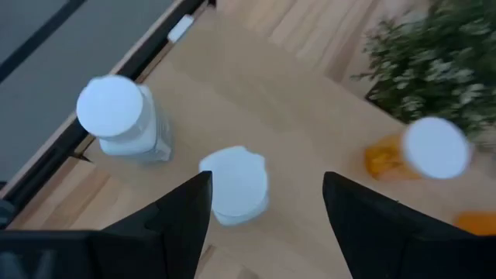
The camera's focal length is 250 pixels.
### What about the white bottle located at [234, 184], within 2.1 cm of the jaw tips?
No

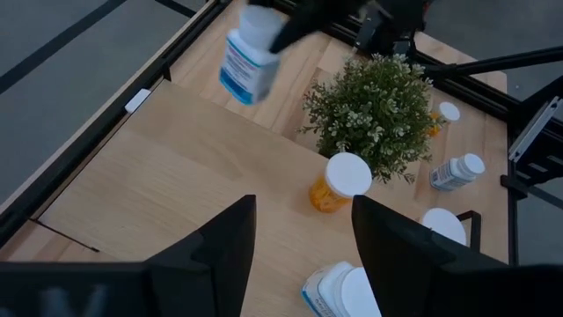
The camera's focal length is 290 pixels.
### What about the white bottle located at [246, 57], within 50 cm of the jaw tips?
Yes

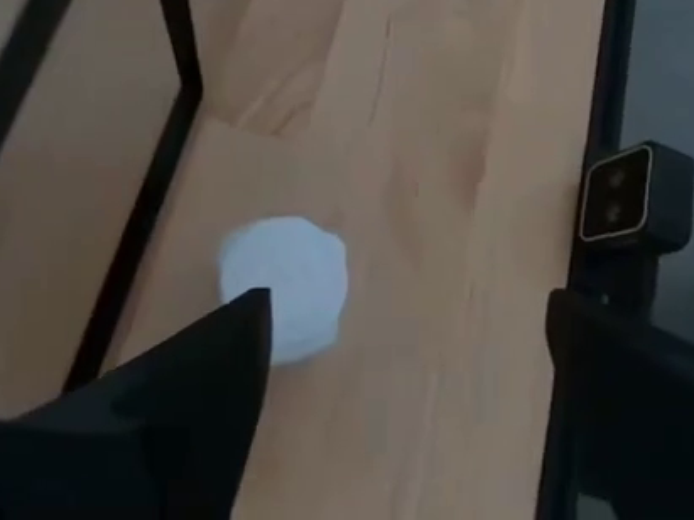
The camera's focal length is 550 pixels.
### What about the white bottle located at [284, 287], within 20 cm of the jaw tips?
Yes

